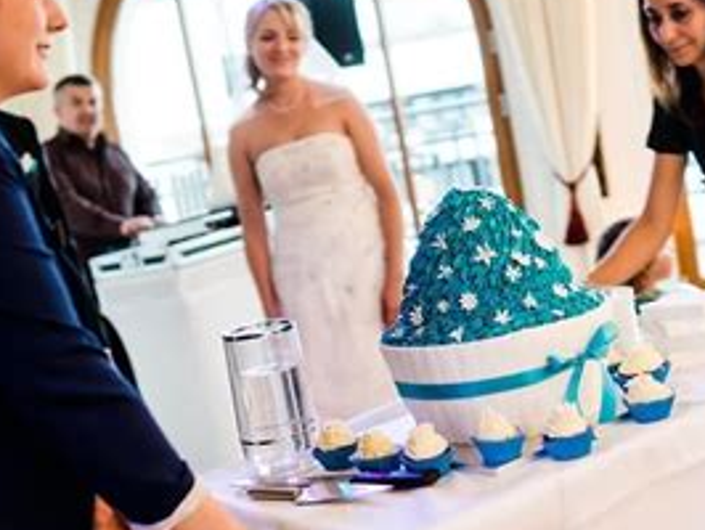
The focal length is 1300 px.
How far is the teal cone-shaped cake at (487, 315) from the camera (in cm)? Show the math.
Edge pixels: (466, 189), (466, 445)
Real size ≈ 30.6 cm
Size in pixels = 445 − 189 = 256 px
Depth = focal length × real size ÷ size in pixels = 1300 × 30.6 ÷ 256 = 155.4 cm
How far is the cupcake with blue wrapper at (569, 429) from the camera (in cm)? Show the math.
Edge pixels: (568, 404), (568, 460)
Real size ≈ 6.4 cm
Size in pixels = 460 − 404 = 56 px
Depth = focal length × real size ÷ size in pixels = 1300 × 6.4 ÷ 56 = 148.6 cm
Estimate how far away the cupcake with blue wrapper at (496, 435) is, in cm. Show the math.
Edge pixels: (492, 409), (492, 468)
Real size ≈ 6.7 cm
Size in pixels = 468 − 409 = 59 px
Depth = focal length × real size ÷ size in pixels = 1300 × 6.7 ÷ 59 = 147.6 cm
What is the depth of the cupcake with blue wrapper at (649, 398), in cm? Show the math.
Edge pixels: (644, 372), (644, 423)
Real size ≈ 6.2 cm
Size in pixels = 423 − 372 = 51 px
Depth = focal length × real size ÷ size in pixels = 1300 × 6.2 ÷ 51 = 158.0 cm
